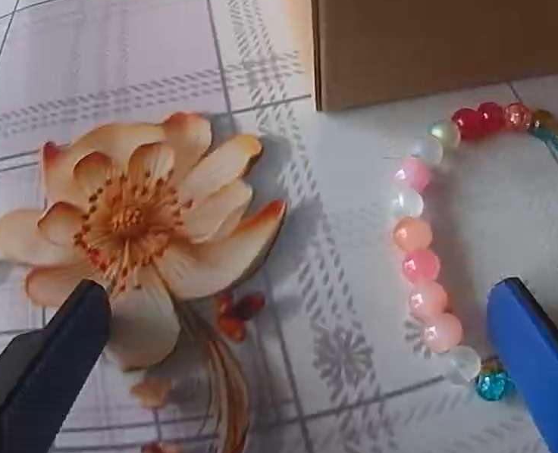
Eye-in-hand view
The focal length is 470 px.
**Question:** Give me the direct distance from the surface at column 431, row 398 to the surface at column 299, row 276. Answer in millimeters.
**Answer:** Around 42 millimetres.

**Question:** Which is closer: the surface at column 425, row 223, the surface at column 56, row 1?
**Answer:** The surface at column 425, row 223.

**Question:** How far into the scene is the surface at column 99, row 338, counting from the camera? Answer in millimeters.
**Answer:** Around 102 millimetres.

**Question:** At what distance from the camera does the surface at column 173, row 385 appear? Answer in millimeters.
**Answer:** Around 102 millimetres.

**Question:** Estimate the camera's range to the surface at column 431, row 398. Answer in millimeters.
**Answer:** Around 94 millimetres.

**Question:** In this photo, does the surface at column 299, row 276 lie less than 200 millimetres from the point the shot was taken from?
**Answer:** Yes.

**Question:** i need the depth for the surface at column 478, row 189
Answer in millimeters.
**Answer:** Around 117 millimetres.

